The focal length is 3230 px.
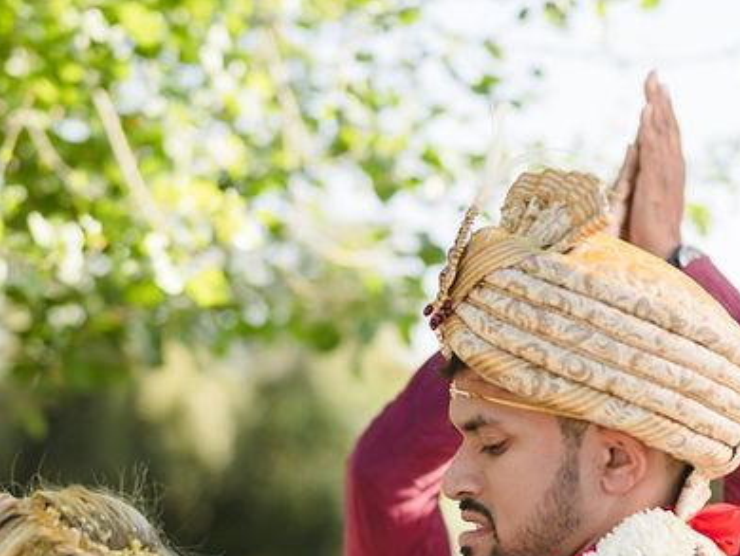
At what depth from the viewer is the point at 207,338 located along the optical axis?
9517mm

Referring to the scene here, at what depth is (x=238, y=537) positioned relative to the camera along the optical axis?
901 inches

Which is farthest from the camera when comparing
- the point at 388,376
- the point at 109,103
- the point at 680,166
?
the point at 388,376

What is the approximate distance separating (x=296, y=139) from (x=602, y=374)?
5928 millimetres

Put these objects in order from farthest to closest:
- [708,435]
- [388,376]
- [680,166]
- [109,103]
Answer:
1. [388,376]
2. [109,103]
3. [680,166]
4. [708,435]

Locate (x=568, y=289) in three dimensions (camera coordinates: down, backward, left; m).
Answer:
(0.01, -3.83, -0.23)

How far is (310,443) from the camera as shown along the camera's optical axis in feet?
75.6

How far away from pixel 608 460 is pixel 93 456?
1884 centimetres

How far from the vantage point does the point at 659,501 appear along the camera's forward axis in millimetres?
3969

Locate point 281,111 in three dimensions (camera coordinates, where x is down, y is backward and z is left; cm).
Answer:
(-51, -984, 27)

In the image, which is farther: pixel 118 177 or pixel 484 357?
pixel 118 177

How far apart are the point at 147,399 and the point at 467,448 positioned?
18.9 metres

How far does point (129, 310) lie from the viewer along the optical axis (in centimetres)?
959

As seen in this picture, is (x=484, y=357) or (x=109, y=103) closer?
(x=484, y=357)

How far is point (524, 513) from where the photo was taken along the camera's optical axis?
13.0ft

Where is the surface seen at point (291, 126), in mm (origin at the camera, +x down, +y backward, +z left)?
(-452, -9613, 234)

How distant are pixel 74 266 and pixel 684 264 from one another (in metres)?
4.36

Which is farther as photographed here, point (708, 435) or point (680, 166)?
point (680, 166)

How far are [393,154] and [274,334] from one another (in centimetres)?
71

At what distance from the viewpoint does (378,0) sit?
9246mm

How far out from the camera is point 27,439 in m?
22.5

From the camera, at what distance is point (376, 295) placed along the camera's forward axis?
9.68m

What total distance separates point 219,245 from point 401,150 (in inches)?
27.3
